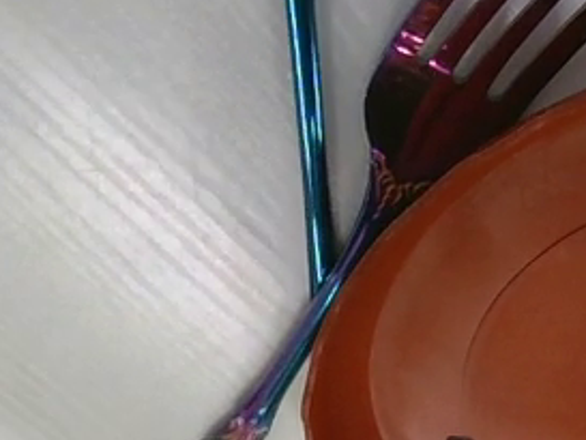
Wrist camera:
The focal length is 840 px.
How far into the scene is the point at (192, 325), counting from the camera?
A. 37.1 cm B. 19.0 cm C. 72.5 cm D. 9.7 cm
B.
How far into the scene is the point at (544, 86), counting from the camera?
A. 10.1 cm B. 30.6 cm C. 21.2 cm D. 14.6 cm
D.
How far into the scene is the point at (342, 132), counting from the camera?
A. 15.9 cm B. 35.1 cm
A.
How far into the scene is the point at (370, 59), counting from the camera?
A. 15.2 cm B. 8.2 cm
A.
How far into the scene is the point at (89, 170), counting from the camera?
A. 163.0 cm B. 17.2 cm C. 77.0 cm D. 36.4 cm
B.
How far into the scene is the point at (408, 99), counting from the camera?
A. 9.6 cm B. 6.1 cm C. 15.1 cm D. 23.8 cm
C.
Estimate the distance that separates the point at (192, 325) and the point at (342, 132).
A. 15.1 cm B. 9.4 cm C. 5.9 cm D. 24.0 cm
C.
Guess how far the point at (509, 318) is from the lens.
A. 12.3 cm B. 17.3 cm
B.
